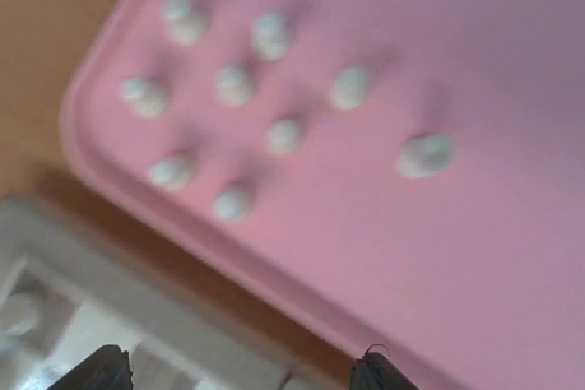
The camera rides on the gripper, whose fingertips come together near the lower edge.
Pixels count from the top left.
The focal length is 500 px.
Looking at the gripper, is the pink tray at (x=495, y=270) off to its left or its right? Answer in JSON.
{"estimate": "right"}
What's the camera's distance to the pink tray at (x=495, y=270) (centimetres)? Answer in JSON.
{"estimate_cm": 21.0}
